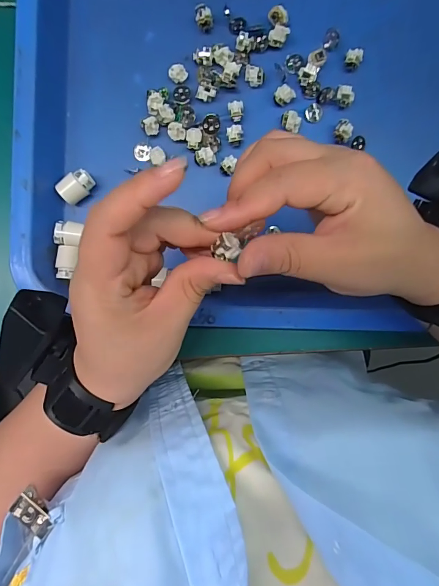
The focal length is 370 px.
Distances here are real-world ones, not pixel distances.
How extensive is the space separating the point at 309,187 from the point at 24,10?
276 millimetres

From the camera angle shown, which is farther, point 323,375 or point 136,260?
point 323,375

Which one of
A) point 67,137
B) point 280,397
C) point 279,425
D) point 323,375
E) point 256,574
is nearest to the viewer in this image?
point 256,574

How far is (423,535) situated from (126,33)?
403mm

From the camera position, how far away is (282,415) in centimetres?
22.1

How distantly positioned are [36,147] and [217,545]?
11.36 inches

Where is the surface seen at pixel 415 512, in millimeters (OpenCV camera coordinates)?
(90, 101, 170)

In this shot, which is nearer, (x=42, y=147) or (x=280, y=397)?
(x=280, y=397)

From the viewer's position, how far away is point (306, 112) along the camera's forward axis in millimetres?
315

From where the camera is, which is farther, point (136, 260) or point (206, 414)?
point (206, 414)

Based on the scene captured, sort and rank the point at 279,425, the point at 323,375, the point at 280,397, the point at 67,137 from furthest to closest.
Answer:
the point at 67,137
the point at 323,375
the point at 280,397
the point at 279,425

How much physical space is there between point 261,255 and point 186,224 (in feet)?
0.135

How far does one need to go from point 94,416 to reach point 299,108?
0.284 m

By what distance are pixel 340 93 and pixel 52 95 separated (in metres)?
0.237

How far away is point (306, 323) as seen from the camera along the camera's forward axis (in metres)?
0.291

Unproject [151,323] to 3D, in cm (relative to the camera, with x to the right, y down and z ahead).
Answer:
(-3.4, 1.5, 18.5)

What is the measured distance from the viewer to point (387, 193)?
178 millimetres

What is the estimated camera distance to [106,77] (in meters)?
0.316

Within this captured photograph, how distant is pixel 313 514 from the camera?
161mm

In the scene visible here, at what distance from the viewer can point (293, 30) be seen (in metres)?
0.319

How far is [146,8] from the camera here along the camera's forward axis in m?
0.322

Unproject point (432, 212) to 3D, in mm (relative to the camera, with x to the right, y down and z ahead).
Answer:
(132, -50, 230)

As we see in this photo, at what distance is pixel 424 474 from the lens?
0.183 m
